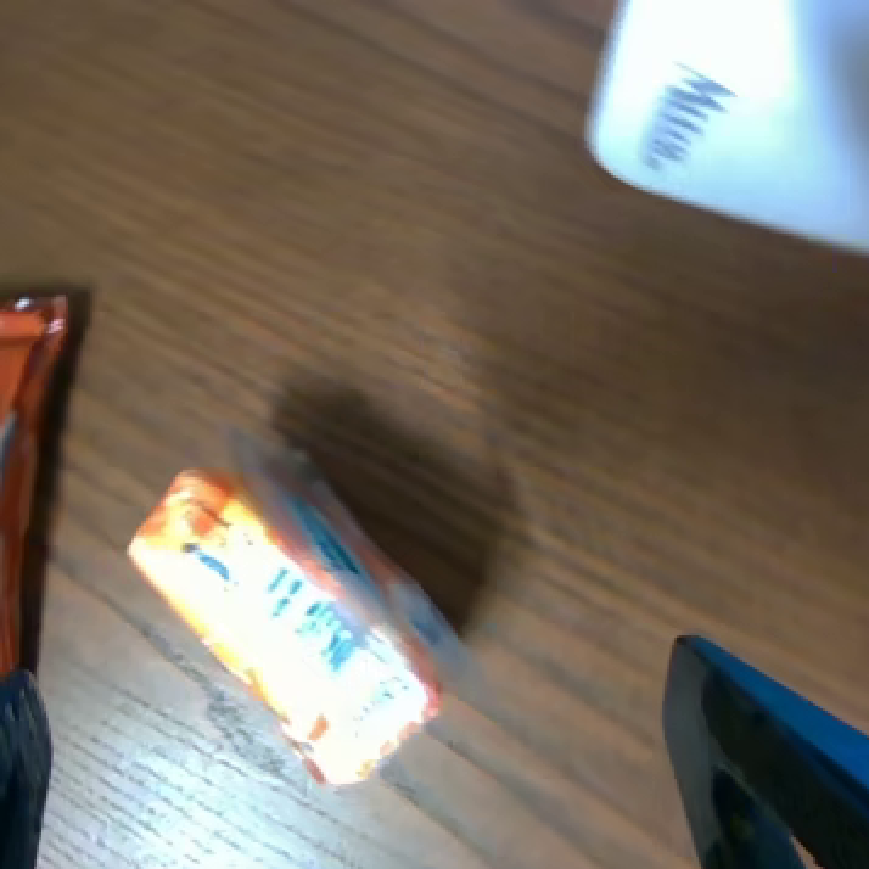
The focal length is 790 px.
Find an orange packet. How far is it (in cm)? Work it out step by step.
Location: (310, 617)
Endpoints: (188, 470), (410, 732)
Apparent size = √((410 - 188)² + (732 - 470)²) = 343 px
Real size ≈ 7.1 cm
Depth = focal length · real size / apparent size = 790 · 7.1 / 343 = 16.4 cm
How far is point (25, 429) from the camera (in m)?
0.220
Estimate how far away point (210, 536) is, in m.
0.167
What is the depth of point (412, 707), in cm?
15.3
